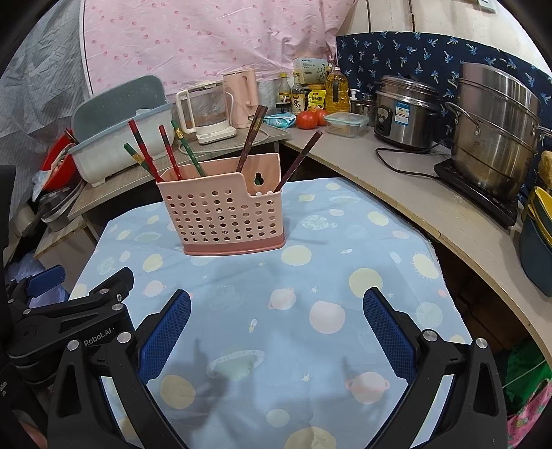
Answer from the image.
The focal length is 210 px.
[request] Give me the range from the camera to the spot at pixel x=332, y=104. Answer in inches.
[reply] It's about 31.6 inches away.
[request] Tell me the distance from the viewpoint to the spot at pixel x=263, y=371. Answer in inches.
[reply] It's 8.2 inches away.
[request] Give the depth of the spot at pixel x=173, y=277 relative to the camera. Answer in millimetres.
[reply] It's about 321 millimetres away.
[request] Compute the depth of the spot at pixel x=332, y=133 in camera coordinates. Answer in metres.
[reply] The spot at pixel x=332, y=133 sits about 0.738 metres away.
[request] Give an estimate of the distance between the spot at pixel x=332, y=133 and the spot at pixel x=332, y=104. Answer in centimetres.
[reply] ~19.6 centimetres
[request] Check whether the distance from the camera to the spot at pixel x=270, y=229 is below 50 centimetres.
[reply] yes
